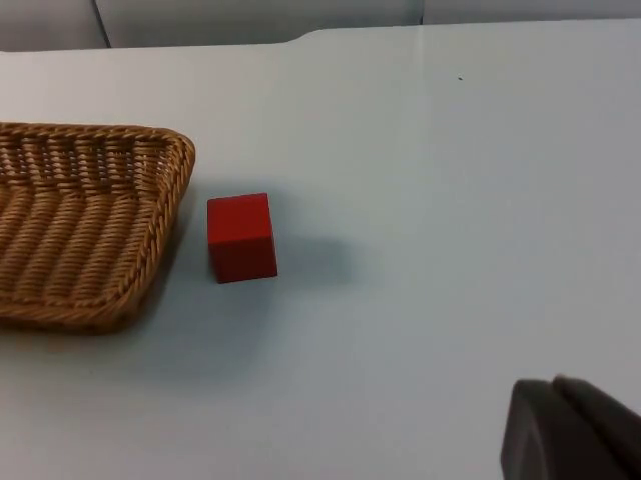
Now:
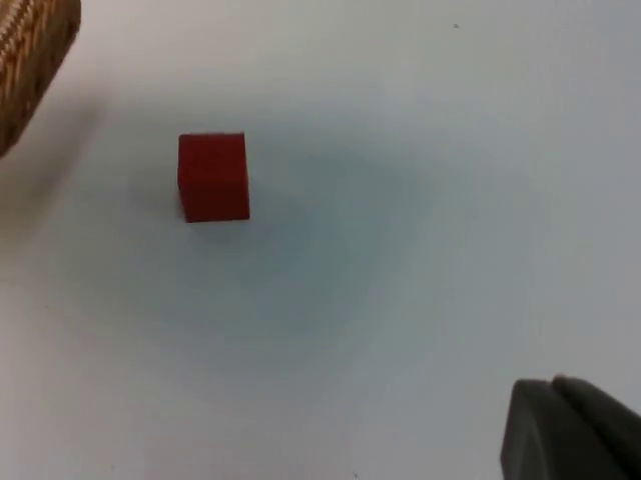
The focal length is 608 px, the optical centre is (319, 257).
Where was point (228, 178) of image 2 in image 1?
[255, 235]
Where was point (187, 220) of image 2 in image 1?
[219, 281]
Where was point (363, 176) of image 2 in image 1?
[383, 225]
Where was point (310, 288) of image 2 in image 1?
[342, 334]
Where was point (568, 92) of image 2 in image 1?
[575, 130]
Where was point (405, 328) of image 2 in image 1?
[439, 366]
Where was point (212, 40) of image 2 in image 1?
[232, 117]
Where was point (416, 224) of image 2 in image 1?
[439, 265]
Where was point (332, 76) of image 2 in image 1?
[345, 138]
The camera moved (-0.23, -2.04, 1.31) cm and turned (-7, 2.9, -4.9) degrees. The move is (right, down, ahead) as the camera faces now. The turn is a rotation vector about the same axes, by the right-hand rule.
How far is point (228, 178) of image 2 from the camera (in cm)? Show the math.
Match in image 1: (255, 235)
Lens distortion: small
With the camera's turn undone = (255, 235) rotated by (7, -2.9, 4.9) degrees = (228, 153)
Shift in y = 153 - 178 = -25 px
Pixels from centre = 153 - 257 = -104 px
Depth = (focal length · move down - pixels from centre · move ahead) / shift = (608 · (-2.04) - (-104) · 1.31) / (-25) = (-1240.32 - (-136.24)) / (-25) = -1104.08 / (-25) = 44.2 cm
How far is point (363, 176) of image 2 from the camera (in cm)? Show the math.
Match in image 1: (383, 225)
Lens distortion: small
With the camera's turn undone = (383, 225) rotated by (7, -2.9, 4.9) degrees = (358, 154)
Shift in y = 154 - 176 = -22 px
Pixels from centre = 154 - 257 = -103 px
Depth = (focal length · move down - pixels from centre · move ahead) / shift = (608 · (-2.04) - (-103) · 1.31) / (-22) = (-1240.32 - (-134.93)) / (-22) = -1105.39 / (-22) = 50.2 cm
